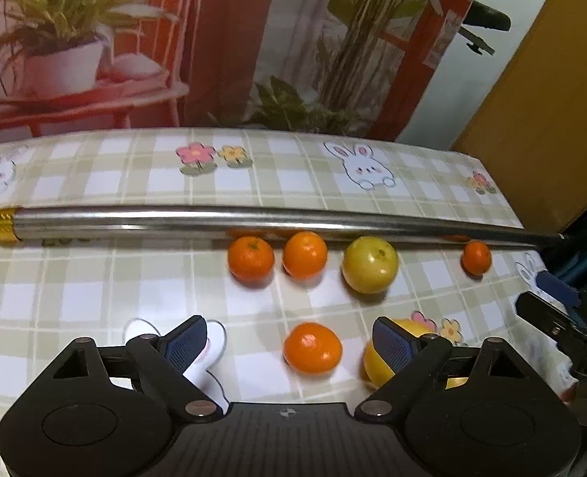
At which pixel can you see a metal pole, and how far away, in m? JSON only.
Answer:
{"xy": [254, 218], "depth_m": 0.218}

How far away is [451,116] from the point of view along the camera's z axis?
0.89 m

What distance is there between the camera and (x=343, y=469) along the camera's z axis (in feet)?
0.13

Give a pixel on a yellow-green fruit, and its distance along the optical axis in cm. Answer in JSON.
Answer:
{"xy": [369, 264], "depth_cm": 21.3}

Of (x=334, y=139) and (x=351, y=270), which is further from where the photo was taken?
(x=334, y=139)

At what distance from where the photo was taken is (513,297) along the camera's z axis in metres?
0.28

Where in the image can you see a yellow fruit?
(377, 364)

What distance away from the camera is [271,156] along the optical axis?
30.7 cm

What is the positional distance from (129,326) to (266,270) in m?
0.10

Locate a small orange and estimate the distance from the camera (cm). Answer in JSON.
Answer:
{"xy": [475, 257], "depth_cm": 27.1}

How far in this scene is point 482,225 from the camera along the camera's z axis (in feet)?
0.99

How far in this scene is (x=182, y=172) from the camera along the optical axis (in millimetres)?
262

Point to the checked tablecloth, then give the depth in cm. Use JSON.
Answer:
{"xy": [95, 282], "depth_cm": 17.8}

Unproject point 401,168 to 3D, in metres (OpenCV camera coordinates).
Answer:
(0.142, -0.092, 0.364)

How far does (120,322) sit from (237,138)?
22.8 cm

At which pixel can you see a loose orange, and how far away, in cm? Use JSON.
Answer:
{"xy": [313, 347], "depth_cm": 17.3}

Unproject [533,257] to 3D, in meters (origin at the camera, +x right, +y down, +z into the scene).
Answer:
(0.373, 0.026, 0.349)

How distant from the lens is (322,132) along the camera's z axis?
0.57m

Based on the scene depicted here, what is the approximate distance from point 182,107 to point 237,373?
43.9 centimetres

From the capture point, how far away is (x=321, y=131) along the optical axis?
1.881ft

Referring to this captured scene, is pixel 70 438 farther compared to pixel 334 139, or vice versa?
pixel 334 139

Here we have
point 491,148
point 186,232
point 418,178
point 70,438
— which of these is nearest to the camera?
point 70,438

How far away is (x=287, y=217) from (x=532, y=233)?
39.6cm
